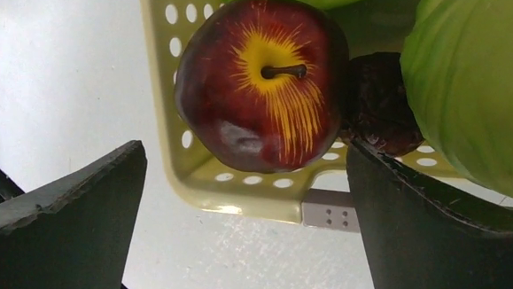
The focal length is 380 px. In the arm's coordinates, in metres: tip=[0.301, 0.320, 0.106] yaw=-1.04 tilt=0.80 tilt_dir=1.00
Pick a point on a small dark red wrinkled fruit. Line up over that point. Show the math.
Small dark red wrinkled fruit: pixel (380, 123)
Spot straight below the gripper: (245, 147)
Offset right in the image ≈ 0.045 m
Offset up in the image ≈ 0.004 m
Image right, in the arm's axes = (cos(yaw), sin(yaw)) = (cos(-1.04), sin(-1.04)) = (0.506, -0.862)
Image up, in the arm's axes = (-sin(yaw), cos(yaw)) = (0.862, 0.506)
Move = offset right · image right + offset up · image up = 0.045 · (0.506, -0.862) + 0.004 · (0.862, 0.506) = (0.026, -0.037) m
Target = tip + move = (0.301, 0.320) + (0.026, -0.037) = (0.327, 0.283) m
Distance to move = √(0.026² + (-0.037)²) = 0.045 m
Lined up to begin with (within 0.02 m)? 0.045 ≥ 0.02, so no
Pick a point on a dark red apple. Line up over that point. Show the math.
Dark red apple: pixel (260, 79)
Spot straight below the gripper: (245, 147)
Offset right in the image ≈ 0.009 m
Offset up in the image ≈ 0.029 m
Image right, in the arm's axes = (cos(yaw), sin(yaw)) = (cos(-1.04), sin(-1.04)) = (0.506, -0.862)
Image up, in the arm's axes = (-sin(yaw), cos(yaw)) = (0.862, 0.506)
Move = offset right · image right + offset up · image up = 0.009 · (0.506, -0.862) + 0.029 · (0.862, 0.506) = (0.030, 0.007) m
Target = tip + move = (0.301, 0.320) + (0.030, 0.007) = (0.331, 0.327) m
Distance to move = √(0.030² + 0.007²) = 0.031 m
Lined up to begin with (within 0.02 m)? 0.031 ≥ 0.02, so no
